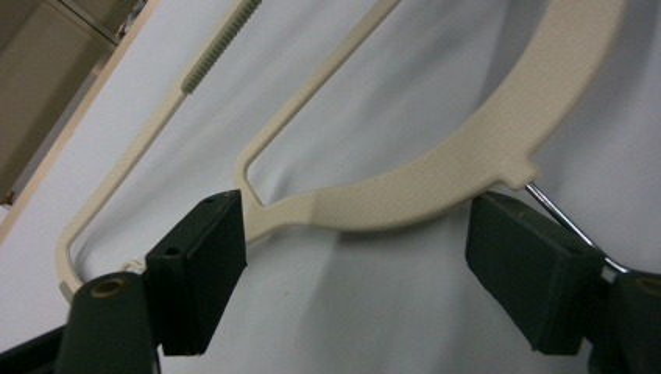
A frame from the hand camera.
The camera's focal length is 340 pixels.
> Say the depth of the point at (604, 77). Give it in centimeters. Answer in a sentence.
It's 10.9 cm away.
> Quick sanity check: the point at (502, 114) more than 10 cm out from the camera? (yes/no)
No
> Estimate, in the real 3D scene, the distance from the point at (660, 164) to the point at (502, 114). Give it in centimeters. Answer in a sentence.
The distance is about 5.1 cm.
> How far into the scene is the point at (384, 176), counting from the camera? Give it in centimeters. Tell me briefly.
Close to 9.9 cm.
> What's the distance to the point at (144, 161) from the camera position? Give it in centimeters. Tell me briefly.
22.0 cm from the camera.
